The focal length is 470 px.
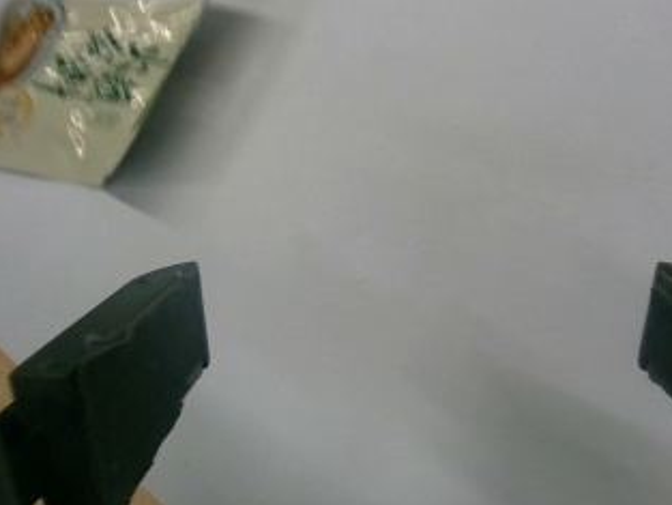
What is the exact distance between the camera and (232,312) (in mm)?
175

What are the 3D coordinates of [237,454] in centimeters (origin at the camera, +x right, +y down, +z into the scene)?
(-3.1, 6.4, 15.1)

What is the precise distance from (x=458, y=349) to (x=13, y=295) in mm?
180

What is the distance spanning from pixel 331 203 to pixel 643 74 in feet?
0.450

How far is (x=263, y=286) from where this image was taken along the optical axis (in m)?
0.177

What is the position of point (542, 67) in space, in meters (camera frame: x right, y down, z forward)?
(0.088, -0.079, 0.192)

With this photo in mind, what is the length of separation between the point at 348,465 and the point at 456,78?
0.528 feet

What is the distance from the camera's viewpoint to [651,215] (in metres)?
0.151

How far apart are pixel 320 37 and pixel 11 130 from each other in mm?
158

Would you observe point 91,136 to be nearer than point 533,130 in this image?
No

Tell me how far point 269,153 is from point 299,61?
57mm

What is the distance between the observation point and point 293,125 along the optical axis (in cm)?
21.1

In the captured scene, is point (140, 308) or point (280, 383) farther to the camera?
point (280, 383)

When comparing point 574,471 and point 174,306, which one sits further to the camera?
point 574,471

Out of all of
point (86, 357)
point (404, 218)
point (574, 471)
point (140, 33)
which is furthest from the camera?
point (140, 33)

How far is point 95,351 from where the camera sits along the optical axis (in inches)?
2.54

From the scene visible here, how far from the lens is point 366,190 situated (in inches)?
7.29

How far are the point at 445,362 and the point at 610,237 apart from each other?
7.2cm

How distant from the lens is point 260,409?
155 millimetres

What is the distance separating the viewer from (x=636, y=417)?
12.6cm

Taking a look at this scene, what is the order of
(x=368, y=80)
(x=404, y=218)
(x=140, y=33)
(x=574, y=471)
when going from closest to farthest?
1. (x=574, y=471)
2. (x=404, y=218)
3. (x=368, y=80)
4. (x=140, y=33)

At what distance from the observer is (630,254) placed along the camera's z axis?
0.483 feet

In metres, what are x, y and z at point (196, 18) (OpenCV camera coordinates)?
(-0.073, -0.123, 0.253)
